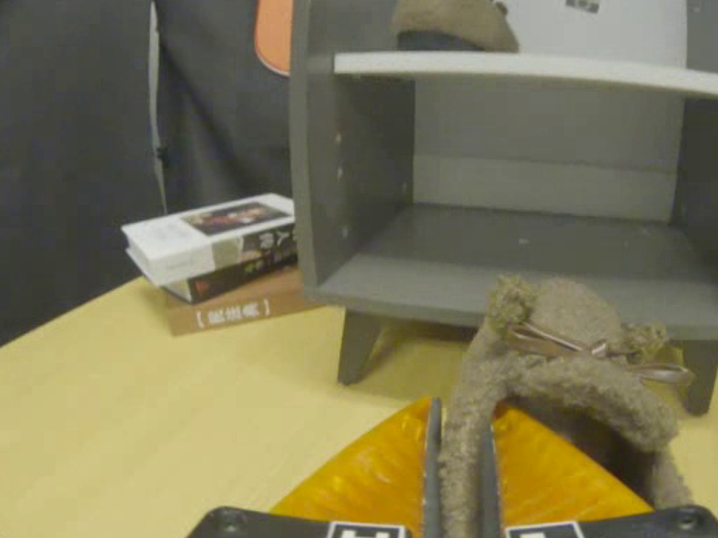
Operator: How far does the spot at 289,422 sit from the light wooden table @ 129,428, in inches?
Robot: 6.2
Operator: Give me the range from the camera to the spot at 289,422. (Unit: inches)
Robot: 15.2
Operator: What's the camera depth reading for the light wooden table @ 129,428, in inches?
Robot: 14.2
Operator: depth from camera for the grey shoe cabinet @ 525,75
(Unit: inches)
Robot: 11.3
